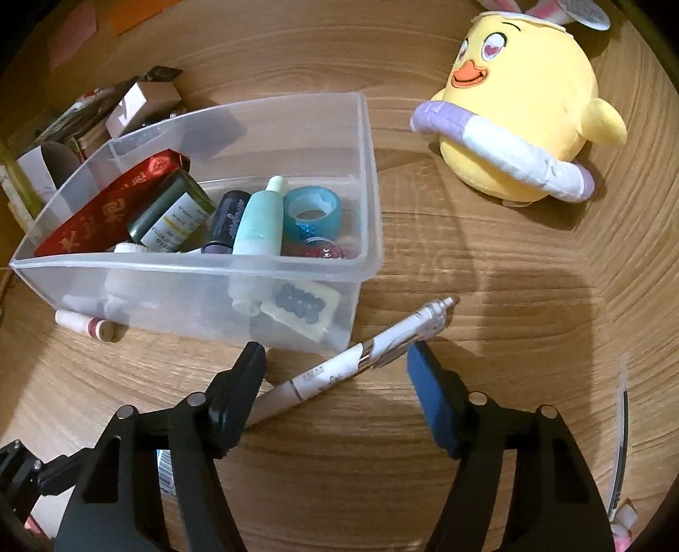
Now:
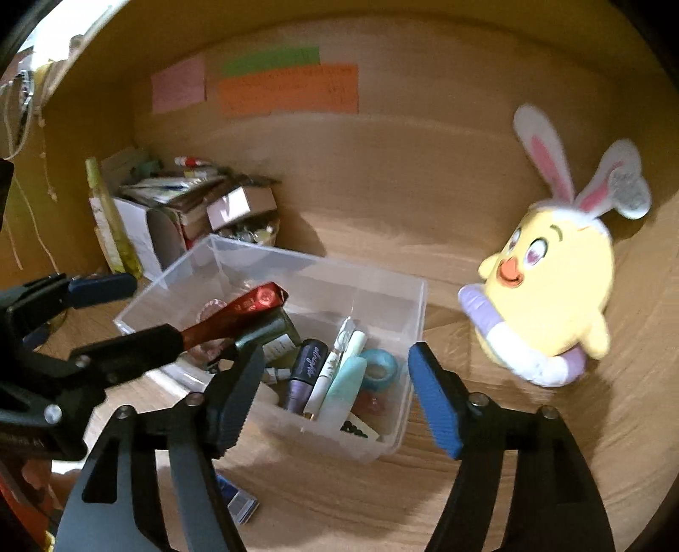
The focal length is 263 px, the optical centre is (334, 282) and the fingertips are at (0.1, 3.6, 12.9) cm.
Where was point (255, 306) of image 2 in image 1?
[145, 178]
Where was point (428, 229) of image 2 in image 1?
[357, 70]
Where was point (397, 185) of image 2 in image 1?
[313, 32]
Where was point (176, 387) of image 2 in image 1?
[82, 320]
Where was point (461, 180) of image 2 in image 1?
[386, 14]
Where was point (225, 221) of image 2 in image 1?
[124, 125]
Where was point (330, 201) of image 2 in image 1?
[240, 72]
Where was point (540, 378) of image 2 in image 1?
[554, 179]
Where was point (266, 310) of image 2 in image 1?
[160, 178]
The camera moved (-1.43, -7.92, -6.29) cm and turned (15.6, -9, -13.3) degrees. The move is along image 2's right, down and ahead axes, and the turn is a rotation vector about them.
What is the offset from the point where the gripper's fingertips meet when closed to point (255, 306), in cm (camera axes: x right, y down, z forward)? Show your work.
Match in image 1: (145, 178)
Lens distortion: too large to triangulate
Estimated depth ~ 23.4 cm
Right of the camera ~ -7.3 cm
Down from the camera ~ 2.3 cm
Offset = (right, down, depth) - fingertips = (-7.3, 2.3, 23.4) - (0.1, 3.6, 12.9) = (-7.4, -1.3, 10.5) cm
Between the fingers? no
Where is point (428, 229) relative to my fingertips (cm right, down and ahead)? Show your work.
Match in image 1: (357, 70)
Lens distortion: too large to triangulate
Estimated depth ~ 32.1 cm
Right of the camera ~ 12.2 cm
Down from the camera ~ -6.9 cm
Offset = (right, down, depth) - fingertips = (12.2, -6.9, 32.1) - (0.1, 3.6, 12.9) = (12.1, -10.5, 19.2) cm
Between the fingers? no
